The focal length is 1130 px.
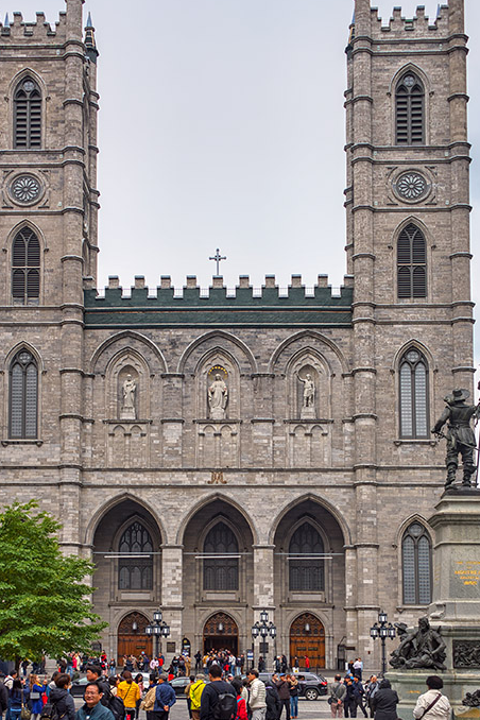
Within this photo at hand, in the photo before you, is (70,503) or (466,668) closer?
(466,668)

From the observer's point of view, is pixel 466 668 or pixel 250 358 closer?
pixel 466 668

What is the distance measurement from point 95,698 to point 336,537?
41841 millimetres

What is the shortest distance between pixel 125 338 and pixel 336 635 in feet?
55.3

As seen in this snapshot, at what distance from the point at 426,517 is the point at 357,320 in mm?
9431

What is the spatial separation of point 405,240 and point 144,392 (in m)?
14.2

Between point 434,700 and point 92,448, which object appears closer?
point 434,700

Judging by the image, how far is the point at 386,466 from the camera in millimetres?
50480

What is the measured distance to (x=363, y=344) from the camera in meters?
51.3

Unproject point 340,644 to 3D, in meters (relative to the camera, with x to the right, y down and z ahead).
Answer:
(4.50, 12.73, 50.40)

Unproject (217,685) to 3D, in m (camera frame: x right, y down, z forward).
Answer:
(-0.29, 4.09, 14.12)

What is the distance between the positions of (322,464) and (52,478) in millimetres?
12228

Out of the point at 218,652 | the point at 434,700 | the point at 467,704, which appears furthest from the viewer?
the point at 218,652

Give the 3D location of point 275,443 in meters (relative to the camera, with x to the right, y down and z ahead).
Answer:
(1.62, 3.81, 51.56)

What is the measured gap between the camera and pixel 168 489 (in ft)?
168

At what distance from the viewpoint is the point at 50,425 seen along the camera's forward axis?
51379 mm

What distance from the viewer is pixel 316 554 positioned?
52.3m

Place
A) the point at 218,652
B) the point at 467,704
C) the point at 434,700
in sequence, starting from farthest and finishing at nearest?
the point at 218,652 → the point at 467,704 → the point at 434,700

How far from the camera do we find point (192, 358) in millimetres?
52815

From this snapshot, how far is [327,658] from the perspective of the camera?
169 feet

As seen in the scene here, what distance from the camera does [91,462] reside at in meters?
51.5

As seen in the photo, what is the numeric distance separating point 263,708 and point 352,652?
28315 millimetres

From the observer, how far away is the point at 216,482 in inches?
2010
